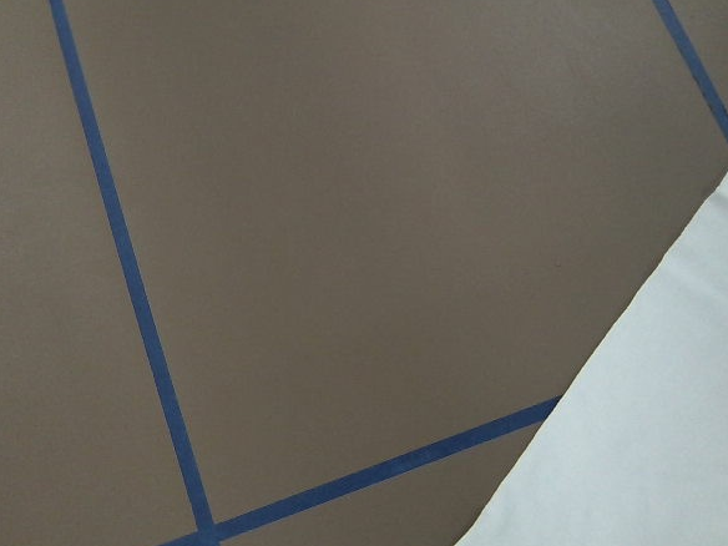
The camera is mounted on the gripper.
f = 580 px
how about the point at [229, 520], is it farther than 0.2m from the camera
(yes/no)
yes
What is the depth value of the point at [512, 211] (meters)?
0.378
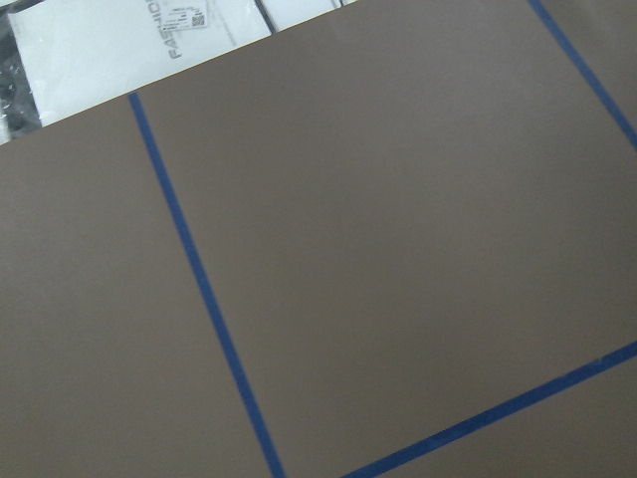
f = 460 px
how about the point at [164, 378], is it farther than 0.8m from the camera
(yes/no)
no
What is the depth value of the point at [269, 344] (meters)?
0.387
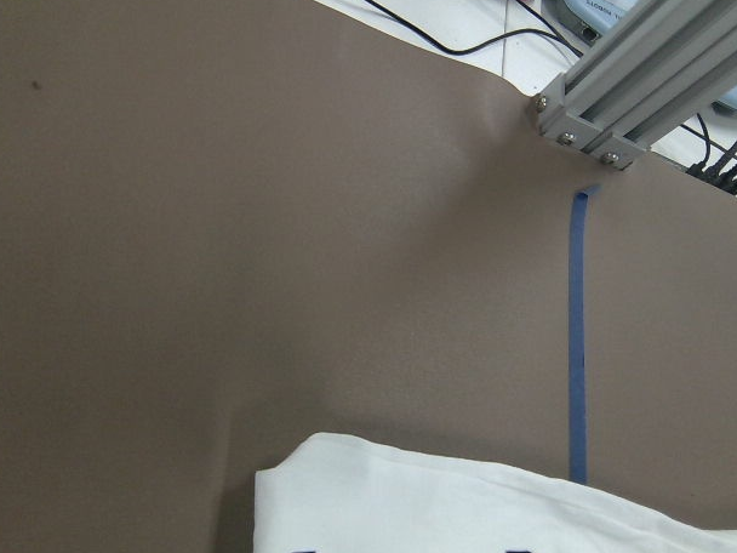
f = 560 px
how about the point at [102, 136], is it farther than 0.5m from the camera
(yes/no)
no
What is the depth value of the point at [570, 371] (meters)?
0.284
